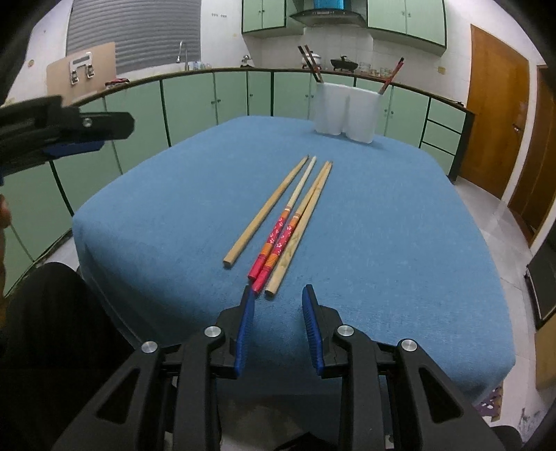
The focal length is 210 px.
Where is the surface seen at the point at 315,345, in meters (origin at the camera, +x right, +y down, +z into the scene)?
(0.015, 0.043, 0.076)

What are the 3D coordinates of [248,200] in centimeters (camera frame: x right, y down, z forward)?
(-3.1, -3.8, 22.4)

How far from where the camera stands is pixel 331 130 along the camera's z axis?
44.5 cm

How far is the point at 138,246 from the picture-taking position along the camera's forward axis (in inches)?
6.70

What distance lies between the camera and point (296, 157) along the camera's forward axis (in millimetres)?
321

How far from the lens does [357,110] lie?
387 mm

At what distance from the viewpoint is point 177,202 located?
223 millimetres

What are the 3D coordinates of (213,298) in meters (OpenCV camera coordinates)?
(-0.044, 0.043, 0.137)

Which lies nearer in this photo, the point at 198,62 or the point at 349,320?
the point at 349,320

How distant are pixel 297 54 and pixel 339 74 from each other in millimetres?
970

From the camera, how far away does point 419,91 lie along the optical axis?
1.264m

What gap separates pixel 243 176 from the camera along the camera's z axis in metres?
0.267

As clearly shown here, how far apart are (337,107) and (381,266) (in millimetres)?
400

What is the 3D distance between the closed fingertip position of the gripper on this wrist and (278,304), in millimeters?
10

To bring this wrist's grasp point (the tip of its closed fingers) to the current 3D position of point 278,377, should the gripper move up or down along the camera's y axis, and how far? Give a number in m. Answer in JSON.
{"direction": "down", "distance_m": 0.046}

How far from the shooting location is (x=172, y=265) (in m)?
0.156

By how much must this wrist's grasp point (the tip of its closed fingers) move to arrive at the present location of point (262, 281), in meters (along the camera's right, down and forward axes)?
(-0.012, -0.006, 0.014)

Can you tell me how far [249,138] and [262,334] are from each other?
1.269 ft

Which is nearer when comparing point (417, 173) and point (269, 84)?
point (417, 173)

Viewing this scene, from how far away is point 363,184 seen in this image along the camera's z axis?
263mm

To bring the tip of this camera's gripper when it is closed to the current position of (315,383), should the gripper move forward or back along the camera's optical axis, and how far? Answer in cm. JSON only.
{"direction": "back", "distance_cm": 2.8}

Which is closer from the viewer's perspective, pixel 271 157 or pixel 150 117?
pixel 271 157

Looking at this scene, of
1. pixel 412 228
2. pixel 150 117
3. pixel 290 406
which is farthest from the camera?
pixel 150 117

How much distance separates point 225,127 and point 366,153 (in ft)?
1.182

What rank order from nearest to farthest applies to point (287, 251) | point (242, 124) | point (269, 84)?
1. point (287, 251)
2. point (242, 124)
3. point (269, 84)

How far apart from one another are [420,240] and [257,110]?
2333mm

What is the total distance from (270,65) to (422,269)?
128.10 inches
